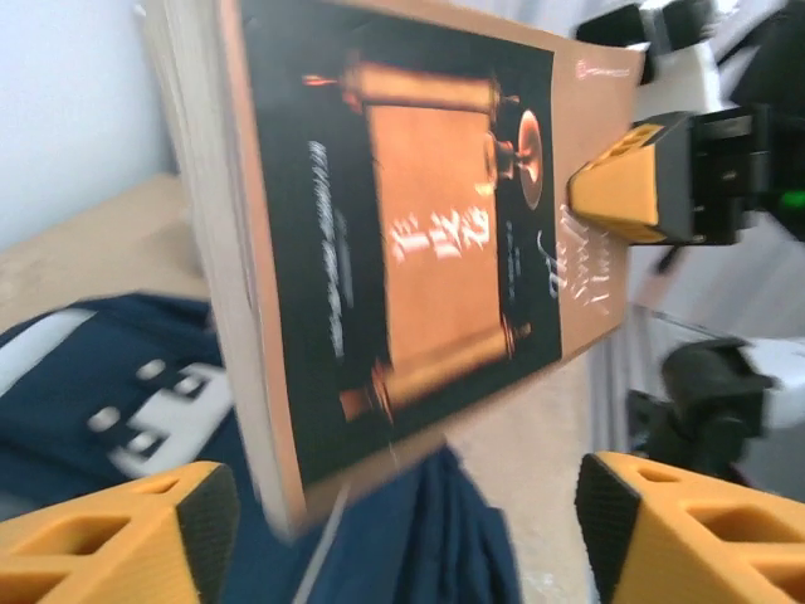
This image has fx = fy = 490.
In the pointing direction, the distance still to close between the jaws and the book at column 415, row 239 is 8.3 centimeters.
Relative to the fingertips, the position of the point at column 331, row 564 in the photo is lower.
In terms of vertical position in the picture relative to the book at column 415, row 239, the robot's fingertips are further down.
